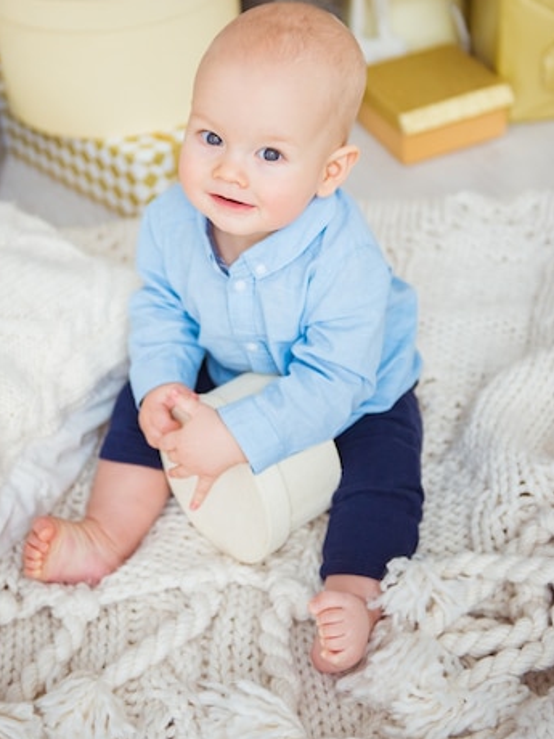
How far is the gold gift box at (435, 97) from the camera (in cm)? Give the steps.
Edge pixels: (361, 125), (505, 82)
Real size ≈ 23.0 cm
Size in pixels = sqrt((505 - 361)^2 + (125 - 82)^2) = 150 px
Focal length ≈ 1120 px
Distance = focal length * real size / size in pixels = 1120 * 23.0 / 150 = 171.7 cm
